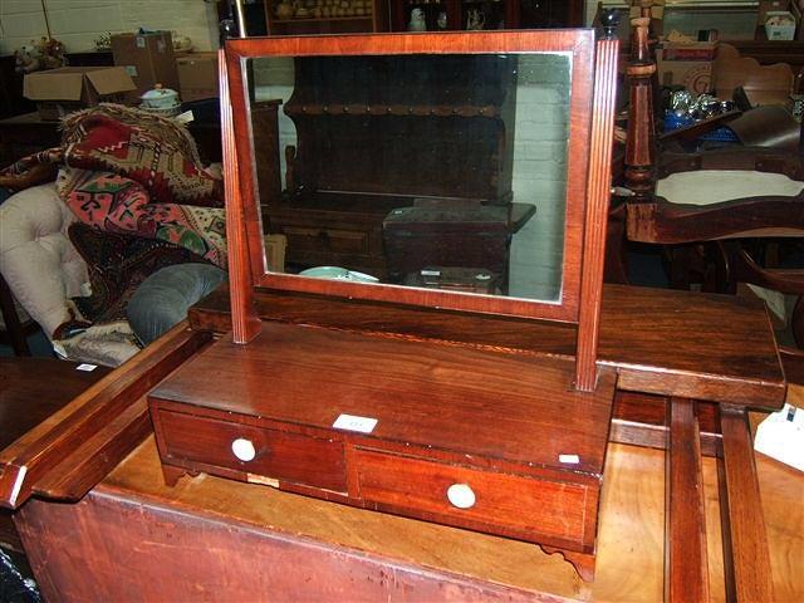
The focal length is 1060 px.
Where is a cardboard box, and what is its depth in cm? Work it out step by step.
Location: (76, 88)
Edges: (24, 94), (133, 83)
Size in the image = √((133 − 24)² + (94 − 83)²) = 110 px
Actual size ≈ 38.9 cm
Distance = focal length × actual size ÷ size in the image = 1060 × 38.9 ÷ 110 = 374.9 cm
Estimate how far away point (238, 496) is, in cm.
136.4
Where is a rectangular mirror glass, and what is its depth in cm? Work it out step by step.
Location: (417, 166)
Edges: (234, 141), (586, 186)
Size in the image = √((586 − 234)² + (186 − 141)²) = 355 px
Actual size ≈ 46.8 cm
Distance = focal length × actual size ÷ size in the image = 1060 × 46.8 ÷ 355 = 139.7 cm
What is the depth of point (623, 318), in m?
1.411
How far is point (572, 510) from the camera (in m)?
1.175
